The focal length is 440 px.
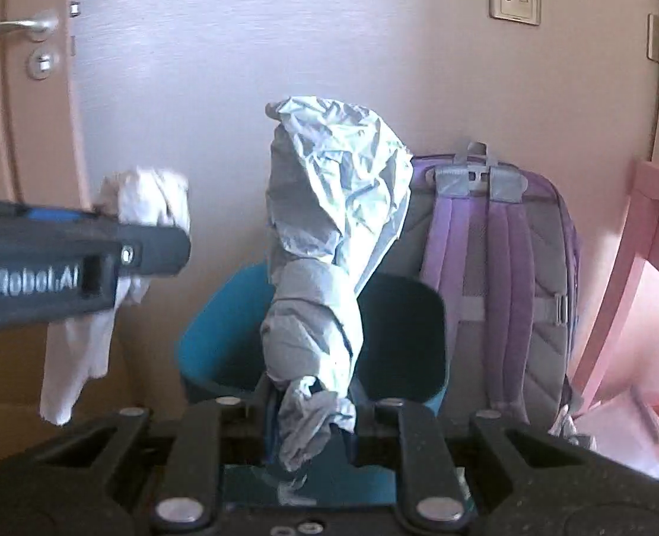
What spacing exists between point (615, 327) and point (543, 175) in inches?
11.72

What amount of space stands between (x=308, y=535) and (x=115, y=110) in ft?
2.497

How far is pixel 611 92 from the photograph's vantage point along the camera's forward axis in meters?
0.554

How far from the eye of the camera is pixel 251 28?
58.4 centimetres

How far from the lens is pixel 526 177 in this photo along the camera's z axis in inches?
22.58

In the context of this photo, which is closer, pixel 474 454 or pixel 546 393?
pixel 474 454

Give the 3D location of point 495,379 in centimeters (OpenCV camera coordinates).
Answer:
(22.1, 14.6, 54.0)

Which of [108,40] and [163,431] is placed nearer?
[163,431]

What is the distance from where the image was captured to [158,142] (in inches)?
26.50

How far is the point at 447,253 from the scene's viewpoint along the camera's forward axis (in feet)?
1.835

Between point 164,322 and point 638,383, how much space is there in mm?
1038

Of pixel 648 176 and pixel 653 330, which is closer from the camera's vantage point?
pixel 648 176

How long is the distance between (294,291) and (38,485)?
0.260 ft

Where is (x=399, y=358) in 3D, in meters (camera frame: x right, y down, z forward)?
(0.078, 0.100, 0.474)

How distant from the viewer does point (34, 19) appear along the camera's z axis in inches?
18.30

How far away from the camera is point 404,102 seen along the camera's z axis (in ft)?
2.015

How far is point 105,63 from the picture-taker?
613 mm
